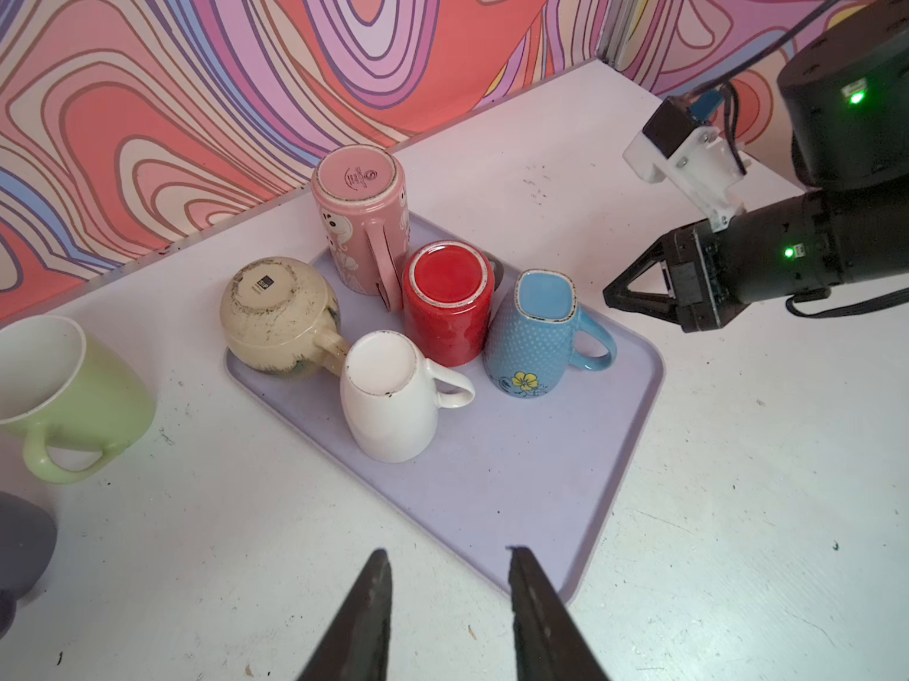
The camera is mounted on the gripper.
A tool is carried from the pink mug at (x=359, y=175) straight over to the green mug at (x=52, y=357). Does it head right or left in the picture? Answer: left
If the camera photo were rotated 360 degrees, which side of the green mug at (x=52, y=357) would the handle at (x=591, y=362) appear on: right or left? Answer: right
After mirroring the image left-to-right, would the handle at (x=591, y=362) sit to the left or right of the pink mug at (x=359, y=175)? Answer: left
If you pan a magnifier downward starting at the photo's top edge, which of the green mug at (x=52, y=357) or the pink mug at (x=359, y=175) does it pass over first? Answer: the pink mug
